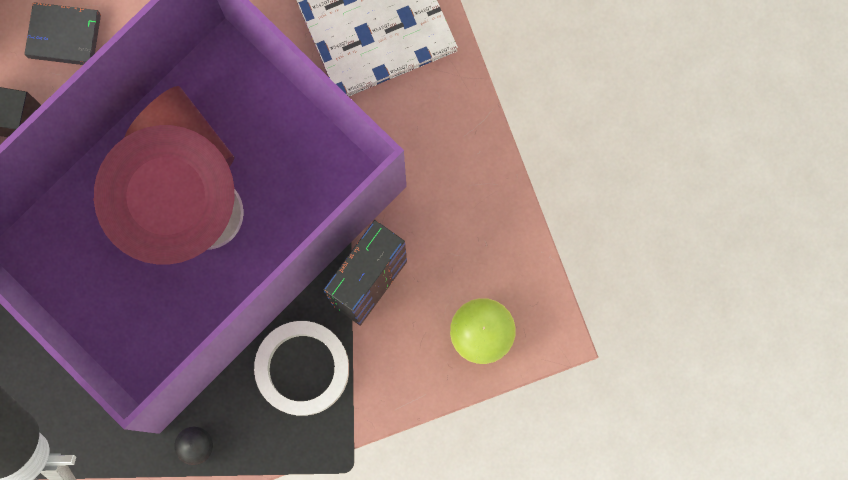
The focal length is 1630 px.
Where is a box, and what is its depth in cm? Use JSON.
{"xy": [62, 33], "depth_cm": 190.2}
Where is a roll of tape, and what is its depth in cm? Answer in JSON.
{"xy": [271, 348], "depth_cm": 184.6}
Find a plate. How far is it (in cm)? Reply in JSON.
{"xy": [164, 194], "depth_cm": 179.6}
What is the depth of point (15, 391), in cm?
186.4
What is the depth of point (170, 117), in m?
1.80
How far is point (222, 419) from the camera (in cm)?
185.9
